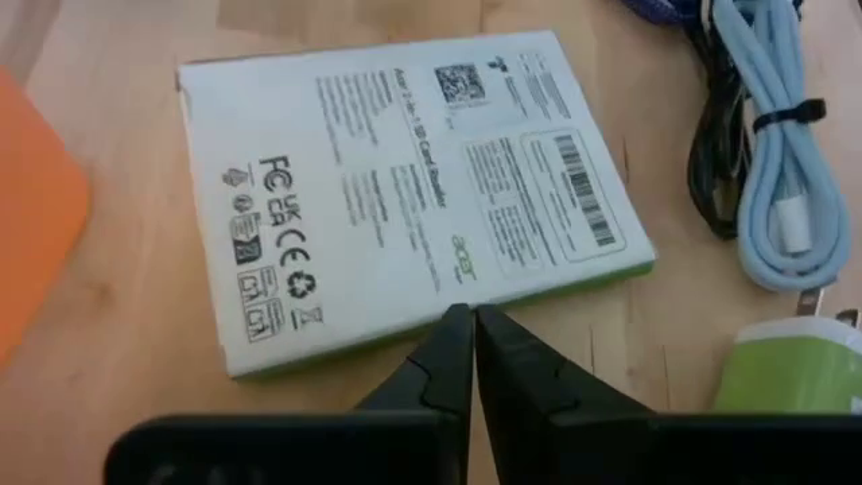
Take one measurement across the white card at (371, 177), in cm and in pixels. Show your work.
Real size ≈ 11.3 cm
Edges: (200, 224), (591, 118)
Size in the image = √((591 − 200)² + (224 − 118)²) = 405 px
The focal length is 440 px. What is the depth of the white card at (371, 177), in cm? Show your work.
Distance = focal length × real size ÷ size in the image = 440 × 11.3 ÷ 405 = 12.3 cm
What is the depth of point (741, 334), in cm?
12.5
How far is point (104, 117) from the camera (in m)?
0.121
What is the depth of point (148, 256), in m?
0.112
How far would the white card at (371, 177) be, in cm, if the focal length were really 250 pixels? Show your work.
Distance = focal length × real size ÷ size in the image = 250 × 11.3 ÷ 405 = 7.0 cm
